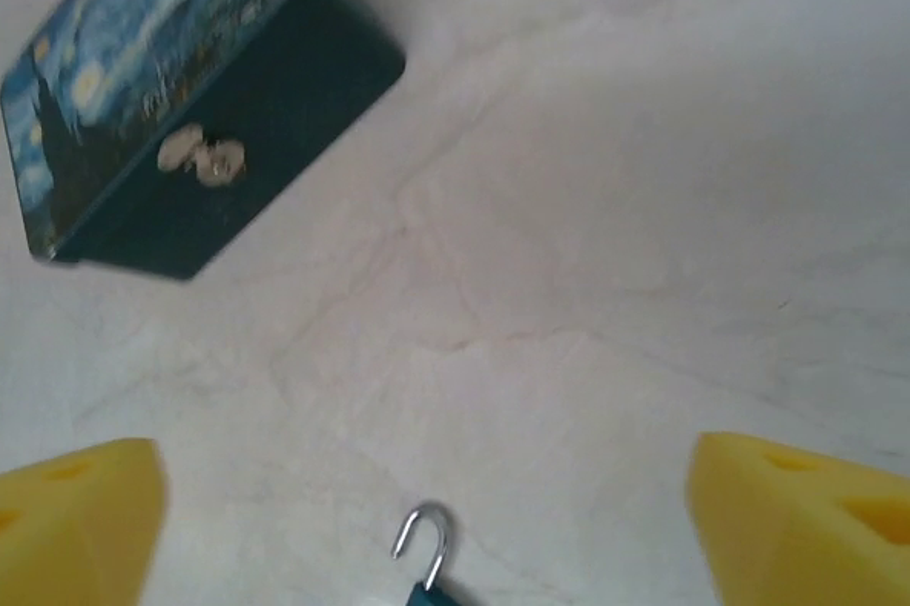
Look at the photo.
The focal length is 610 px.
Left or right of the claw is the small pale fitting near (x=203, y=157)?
left
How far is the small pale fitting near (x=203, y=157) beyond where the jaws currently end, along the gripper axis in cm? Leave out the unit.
16.9
